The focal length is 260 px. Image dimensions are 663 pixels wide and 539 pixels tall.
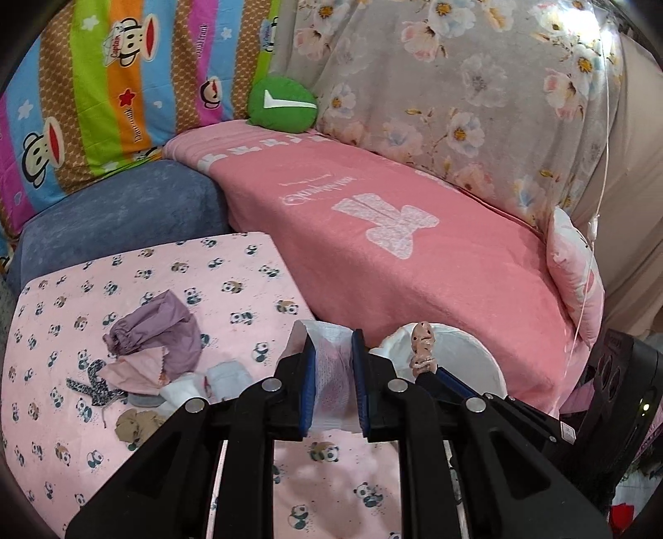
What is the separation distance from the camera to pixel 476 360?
1.314 feet

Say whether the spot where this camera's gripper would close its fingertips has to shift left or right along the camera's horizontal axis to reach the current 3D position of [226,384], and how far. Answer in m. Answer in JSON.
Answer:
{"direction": "left", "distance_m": 0.121}

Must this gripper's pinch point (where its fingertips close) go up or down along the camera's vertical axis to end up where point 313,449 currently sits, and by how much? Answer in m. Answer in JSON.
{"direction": "down", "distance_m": 0.170}

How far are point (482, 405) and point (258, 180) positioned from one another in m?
0.67

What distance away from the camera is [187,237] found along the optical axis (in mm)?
675

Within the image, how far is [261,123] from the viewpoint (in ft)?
3.34

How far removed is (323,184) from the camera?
665mm

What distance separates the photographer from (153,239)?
21.95 inches

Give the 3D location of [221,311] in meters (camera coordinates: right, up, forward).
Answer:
(-0.177, -0.061, 0.356)

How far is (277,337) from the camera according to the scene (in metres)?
0.35

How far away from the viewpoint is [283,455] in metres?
0.23

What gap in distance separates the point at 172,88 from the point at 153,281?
2.567ft

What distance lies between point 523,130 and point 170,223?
1189 millimetres

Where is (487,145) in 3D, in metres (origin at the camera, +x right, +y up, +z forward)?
(0.553, 0.466, 0.739)

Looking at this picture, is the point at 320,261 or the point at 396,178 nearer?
the point at 320,261

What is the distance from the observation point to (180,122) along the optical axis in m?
0.74

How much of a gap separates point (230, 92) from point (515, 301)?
1279mm

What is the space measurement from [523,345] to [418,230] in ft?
1.17

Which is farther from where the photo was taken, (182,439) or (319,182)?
(319,182)

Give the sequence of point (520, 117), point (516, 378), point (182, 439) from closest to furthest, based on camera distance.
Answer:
1. point (182, 439)
2. point (516, 378)
3. point (520, 117)

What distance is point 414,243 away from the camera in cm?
53.9

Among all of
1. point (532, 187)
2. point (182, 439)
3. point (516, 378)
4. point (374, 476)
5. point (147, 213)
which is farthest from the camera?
point (532, 187)

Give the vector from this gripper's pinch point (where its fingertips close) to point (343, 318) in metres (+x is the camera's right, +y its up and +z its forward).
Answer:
(0.014, -0.069, 0.437)

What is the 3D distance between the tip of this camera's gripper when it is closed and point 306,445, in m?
0.20

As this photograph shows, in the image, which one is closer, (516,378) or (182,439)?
(182,439)

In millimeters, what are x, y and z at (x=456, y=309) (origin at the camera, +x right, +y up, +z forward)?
(217, -69, 429)

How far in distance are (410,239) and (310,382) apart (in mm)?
504
